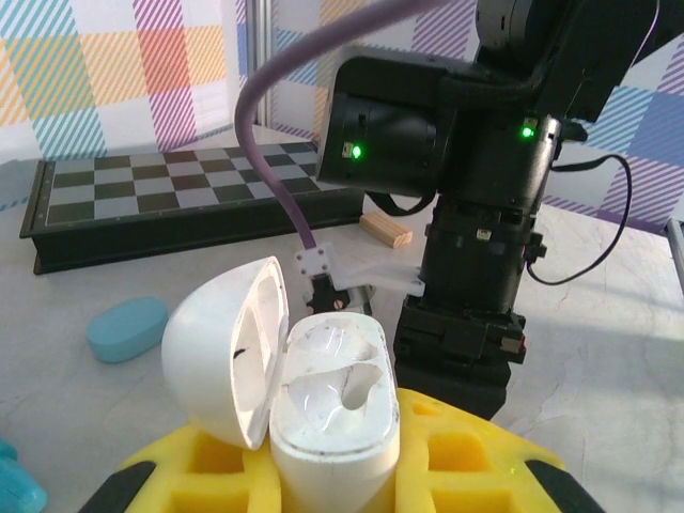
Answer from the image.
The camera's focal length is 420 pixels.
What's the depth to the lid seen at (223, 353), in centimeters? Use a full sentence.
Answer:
The lid seen at (223, 353) has a depth from the camera of 5.4 cm.
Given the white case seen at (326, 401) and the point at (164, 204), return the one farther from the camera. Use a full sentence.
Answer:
Between the white case seen at (326, 401) and the point at (164, 204), the one lying at greater depth is the point at (164, 204).
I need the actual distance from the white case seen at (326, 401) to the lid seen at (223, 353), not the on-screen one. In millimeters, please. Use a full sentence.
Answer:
The distance of the white case seen at (326, 401) from the lid seen at (223, 353) is about 19 mm.
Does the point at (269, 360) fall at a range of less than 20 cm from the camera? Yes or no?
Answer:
Yes.
